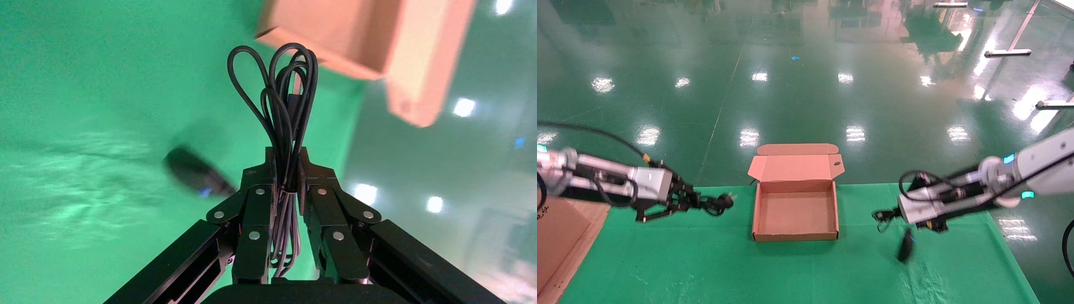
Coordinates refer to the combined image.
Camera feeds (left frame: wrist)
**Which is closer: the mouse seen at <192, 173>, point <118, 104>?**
Point <118, 104>.

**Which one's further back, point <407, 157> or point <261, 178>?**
Point <407, 157>.

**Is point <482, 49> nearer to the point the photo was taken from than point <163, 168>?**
No.

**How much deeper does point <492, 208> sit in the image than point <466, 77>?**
Approximately 13.8 cm.

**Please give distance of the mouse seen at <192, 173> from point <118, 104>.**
Approximately 11.2 cm.

